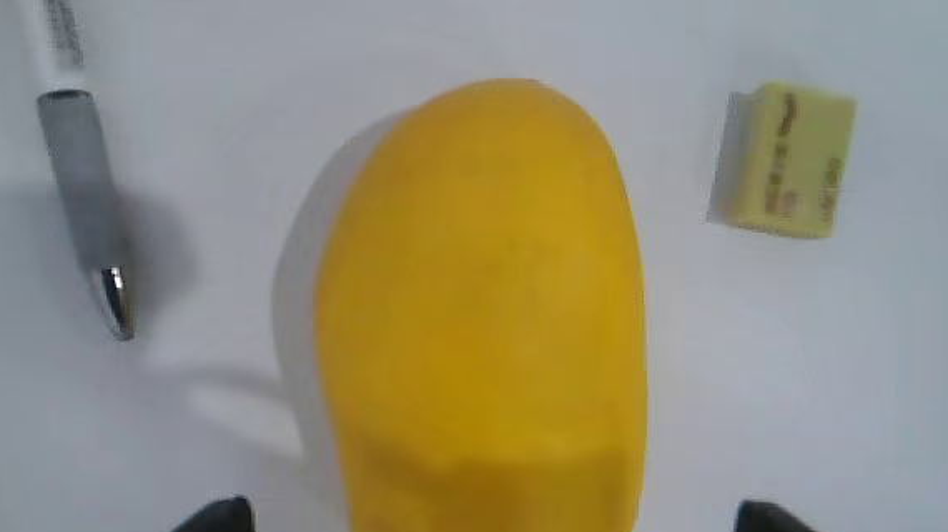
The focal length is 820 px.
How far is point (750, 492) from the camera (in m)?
0.20
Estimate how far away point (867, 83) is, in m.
0.20
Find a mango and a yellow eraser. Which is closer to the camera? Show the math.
Mango: at (481, 369), depth ≈ 14.2 cm
Yellow eraser: at (787, 158), depth ≈ 18.3 cm
Comparison: 14.2 < 18.3
Answer: mango
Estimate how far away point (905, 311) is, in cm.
19.8
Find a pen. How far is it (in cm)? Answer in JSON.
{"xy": [77, 153], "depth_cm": 17.8}
